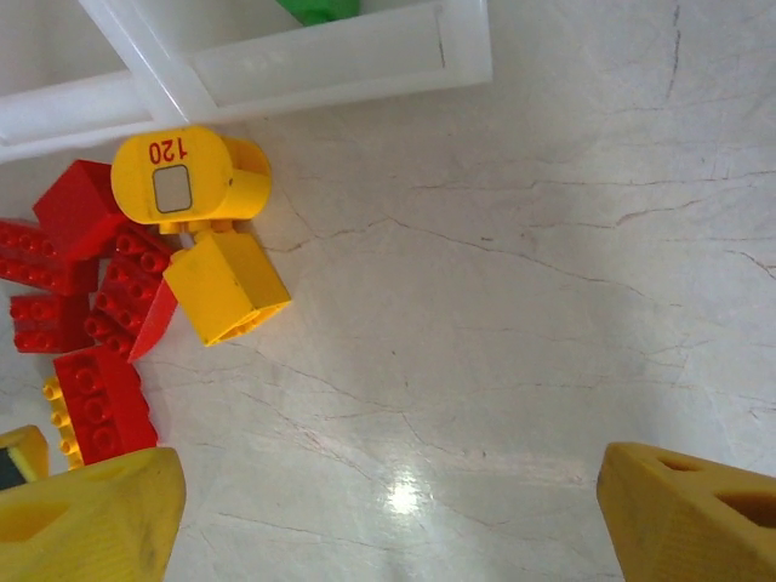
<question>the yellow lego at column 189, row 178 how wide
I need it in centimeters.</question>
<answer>About 4.2 cm across.</answer>
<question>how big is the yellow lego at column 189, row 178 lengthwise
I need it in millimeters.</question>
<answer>69 mm, roughly.</answer>
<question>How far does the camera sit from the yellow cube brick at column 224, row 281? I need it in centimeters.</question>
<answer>I'd say 19.9 cm.</answer>
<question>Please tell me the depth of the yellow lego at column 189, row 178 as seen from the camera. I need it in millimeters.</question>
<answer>It's 198 mm away.</answer>
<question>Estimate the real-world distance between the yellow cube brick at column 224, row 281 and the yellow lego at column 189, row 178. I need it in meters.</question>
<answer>~0.045 m</answer>
